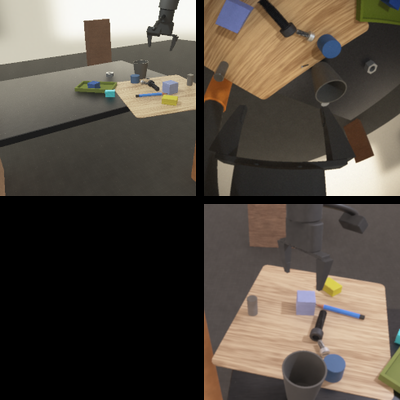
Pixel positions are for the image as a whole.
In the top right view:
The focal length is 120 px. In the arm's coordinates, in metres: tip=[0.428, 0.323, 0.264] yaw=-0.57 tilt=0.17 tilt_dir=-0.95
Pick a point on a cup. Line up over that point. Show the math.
Cup: pixel (330, 88)
Going straight down, the gripper lands at: (276, 44)
Offset right in the image ≈ 0.135 m
Offset up in the image ≈ -0.108 m
Image right, in the arm's axes = (cos(yaw), sin(yaw)) = (cos(-0.57), sin(-0.57)) = (0.842, -0.540)
Image up, in the arm's axes = (-sin(yaw), cos(yaw)) = (0.540, 0.842)
Move = offset right × image right + offset up × image up = 0.135 × (0.842, -0.540) + (-0.108) × (0.540, 0.842) = (0.055, -0.164) m
Target = tip + move = (0.428, 0.323) + (0.055, -0.164) = (0.483, 0.159) m
Distance to move = √(0.055² + (-0.164)²) = 0.173 m
Lined up before the move (within 0.02 m)? 0.173 ≥ 0.02, so no
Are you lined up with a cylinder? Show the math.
Cylinder: pixel (329, 45)
Going straight down, the gripper lands at: (276, 44)
Offset right in the image ≈ 0.108 m
Offset up in the image ≈ 0.012 m
Image right, in the arm's axes = (cos(yaw), sin(yaw)) = (cos(-0.57), sin(-0.57)) = (0.842, -0.540)
Image up, in the arm's axes = (-sin(yaw), cos(yaw)) = (0.540, 0.842)
Move = offset right × image right + offset up × image up = 0.108 × (0.842, -0.540) + 0.012 × (0.540, 0.842) = (0.097, -0.048) m
Target = tip + move = (0.428, 0.323) + (0.097, -0.048) = (0.525, 0.275) m
Distance to move = √(0.097² + (-0.048)²) = 0.108 m
Lined up (within 0.02 m)? 0.108 ≥ 0.02, so no
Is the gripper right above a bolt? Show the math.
Bolt: pixel (278, 18)
Going straight down, the gripper lands at: (276, 44)
Offset right in the image ≈ 0.006 m
Offset up in the image ≈ 0.066 m
Image right, in the arm's axes = (cos(yaw), sin(yaw)) = (cos(-0.57), sin(-0.57)) = (0.842, -0.540)
Image up, in the arm's axes = (-sin(yaw), cos(yaw)) = (0.540, 0.842)
Move = offset right × image right + offset up × image up = 0.006 × (0.842, -0.540) + 0.066 × (0.540, 0.842) = (0.041, 0.052) m
Target = tip + move = (0.428, 0.323) + (0.041, 0.052) = (0.469, 0.375) m
Distance to move = √(0.041² + 0.052²) = 0.066 m
Lined up (within 0.02 m)? 0.066 ≥ 0.02, so no
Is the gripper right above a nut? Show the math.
Nut: pixel (369, 65)
Going straight down, the gripper lands at: (276, 44)
Offset right in the image ≈ 0.277 m
Offset up in the image ≈ -0.054 m
Image right, in the arm's axes = (cos(yaw), sin(yaw)) = (cos(-0.57), sin(-0.57)) = (0.842, -0.540)
Image up, in the arm's axes = (-sin(yaw), cos(yaw)) = (0.540, 0.842)
Move = offset right × image right + offset up × image up = 0.277 × (0.842, -0.540) + (-0.054) × (0.540, 0.842) = (0.204, -0.195) m
Target = tip + move = (0.428, 0.323) + (0.204, -0.195) = (0.632, 0.128) m
Distance to move = √(0.204² + (-0.195)²) = 0.282 m
Lined up (within 0.02 m)? 0.282 ≥ 0.02, so no
